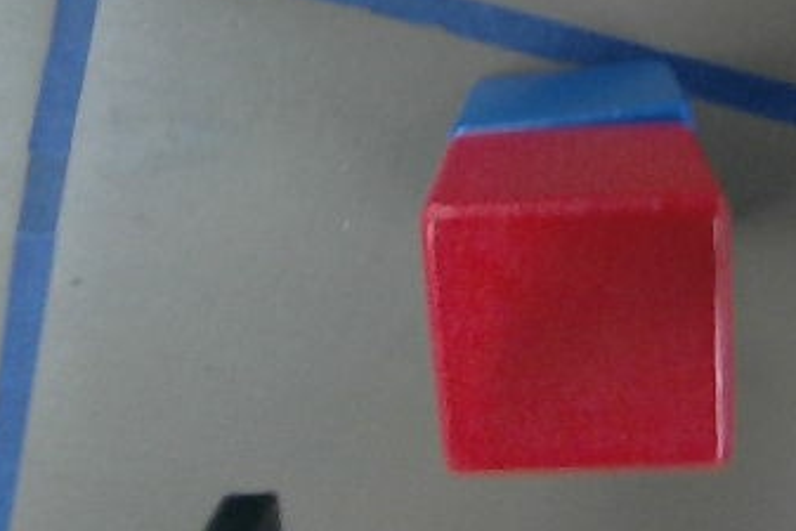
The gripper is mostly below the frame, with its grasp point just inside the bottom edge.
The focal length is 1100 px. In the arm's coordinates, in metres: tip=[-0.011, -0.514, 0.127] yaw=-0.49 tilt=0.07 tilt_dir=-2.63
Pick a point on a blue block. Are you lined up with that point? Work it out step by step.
Blue block: at (620, 93)
Going straight down, the gripper lands at: (603, 446)
Offset right in the image: about 0.006 m
Offset up in the image: about 0.050 m
Image right, in the arm's axes = (cos(yaw), sin(yaw)) = (cos(-0.49), sin(-0.49)) = (0.882, -0.471)
Image up, in the arm's axes = (-sin(yaw), cos(yaw)) = (0.471, 0.882)
Move = offset right * image right + offset up * image up = 0.006 * (0.882, -0.471) + 0.050 * (0.471, 0.882) = (0.029, 0.041) m
New position = tip + move = (-0.011, -0.514) + (0.029, 0.041) = (0.018, -0.473) m
Distance to move = sqrt(0.029^2 + 0.041^2) = 0.050 m
Lined up (within 0.02 m)? 0.050 >= 0.02, so no
